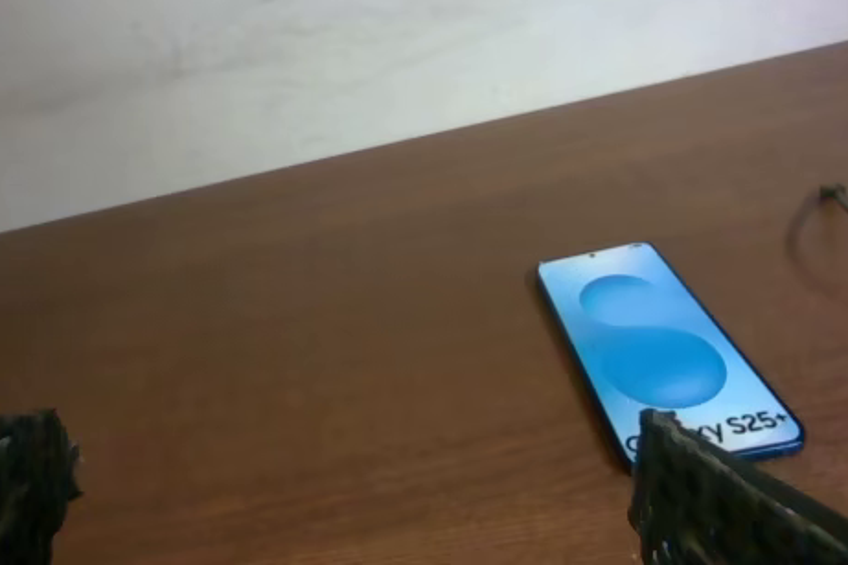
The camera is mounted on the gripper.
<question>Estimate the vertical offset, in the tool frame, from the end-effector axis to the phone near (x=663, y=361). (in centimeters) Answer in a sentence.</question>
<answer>In the gripper's own frame, the vertical correction needed to align with the phone near (x=663, y=361) is 12 cm down.</answer>
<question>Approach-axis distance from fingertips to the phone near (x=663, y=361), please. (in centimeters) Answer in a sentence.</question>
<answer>Counting only the direction the gripper points, the phone near (x=663, y=361) is ahead of the jaw tips by 17 cm.</answer>
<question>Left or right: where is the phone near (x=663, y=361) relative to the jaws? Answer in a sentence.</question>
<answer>Relative to my fingers, the phone near (x=663, y=361) is on my right.</answer>
